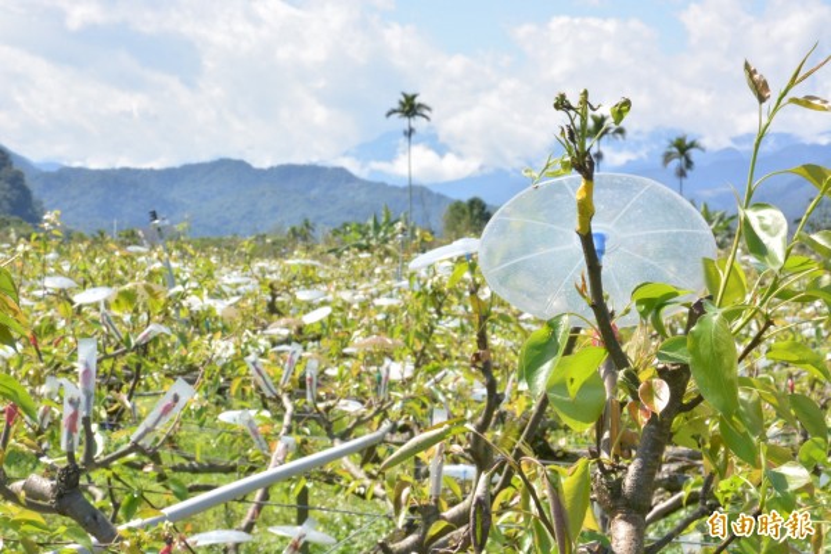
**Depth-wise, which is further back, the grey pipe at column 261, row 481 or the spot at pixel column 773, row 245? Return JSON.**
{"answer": "grey pipe at column 261, row 481"}

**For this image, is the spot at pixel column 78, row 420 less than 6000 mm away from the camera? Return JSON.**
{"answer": true}

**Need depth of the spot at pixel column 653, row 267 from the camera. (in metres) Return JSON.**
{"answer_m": 3.291}

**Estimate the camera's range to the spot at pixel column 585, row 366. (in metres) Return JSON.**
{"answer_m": 2.720}

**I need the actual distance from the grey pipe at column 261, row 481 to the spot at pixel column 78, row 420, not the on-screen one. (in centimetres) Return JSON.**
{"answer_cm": 58.4}

